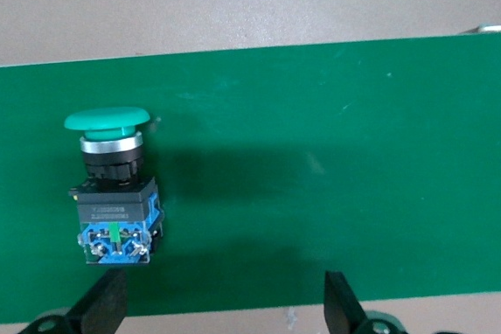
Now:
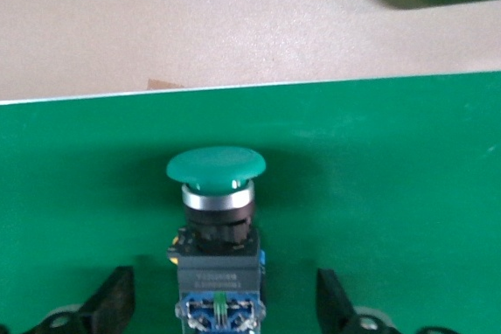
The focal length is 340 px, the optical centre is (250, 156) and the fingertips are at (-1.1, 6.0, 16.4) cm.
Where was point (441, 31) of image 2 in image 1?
[391, 9]
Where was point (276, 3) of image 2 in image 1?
out of view
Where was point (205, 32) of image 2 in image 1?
[185, 11]
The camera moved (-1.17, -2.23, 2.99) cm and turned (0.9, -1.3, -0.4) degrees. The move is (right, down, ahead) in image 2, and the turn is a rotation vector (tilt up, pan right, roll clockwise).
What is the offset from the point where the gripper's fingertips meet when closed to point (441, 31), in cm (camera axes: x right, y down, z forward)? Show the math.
Match in image 1: (391, 9)
Lens distortion: small
Corrected for the turn = (391, 9) rotated by (-0.9, 1.3, 0.4) degrees = (400, 15)
Shift in x = 400 − 441 = -41 px
Pixels from centre = 400 − 250 = 150 px
Depth = (focal length × move right − pixels from centre × move ahead) / shift = (340 × (-1.17) − 150 × 2.99) / (-41) = (-397.8 − 448.5) / (-41) = -846.3 / (-41) = 20.6 cm
Right of the camera ≈ 11.7 cm
Down from the camera ≈ -7.7 cm
Offset = (right, down, depth) − fingertips = (11.7, -7.7, 20.6) − (-1.1, 6.0, 16.4) = (12.8, -13.7, 4.2) cm
Between the fingers? no
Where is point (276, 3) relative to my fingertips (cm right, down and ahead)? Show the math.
Match in image 1: out of view, so can't triangulate
Estimated depth ≈ 21.0 cm
Right of the camera = (x − centre x) × depth / focal length = (276 − 250) × 21.0 / 340 = 1.6 cm
Down from the camera = (y − centre y) × depth / focal length = (3 − 156) × 21.0 / 340 = -9.4 cm
Offset = (right, down, depth) − fingertips = (1.6, -9.4, 21.0) − (-1.1, 6.0, 16.4) = (2.7, -15.4, 4.6) cm
Between the fingers? no
